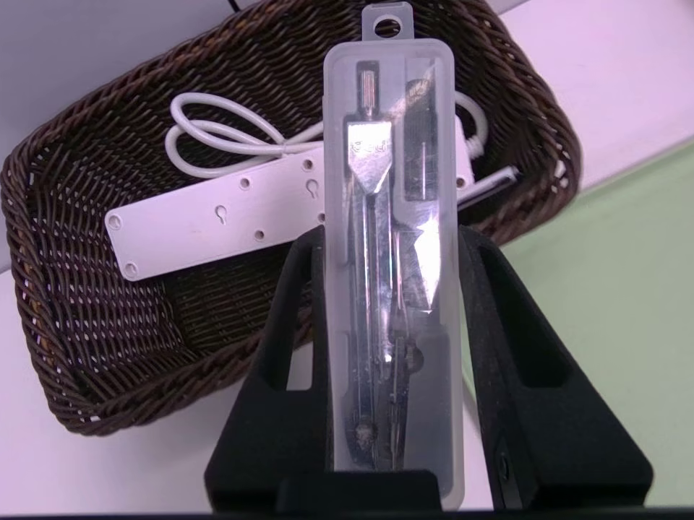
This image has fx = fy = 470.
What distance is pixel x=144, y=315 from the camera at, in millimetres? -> 319
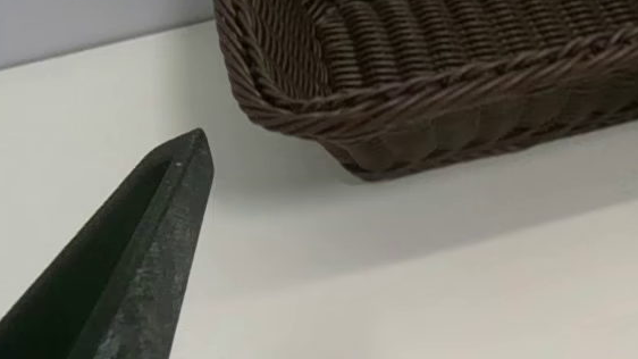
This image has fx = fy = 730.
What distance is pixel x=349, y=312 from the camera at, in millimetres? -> 351
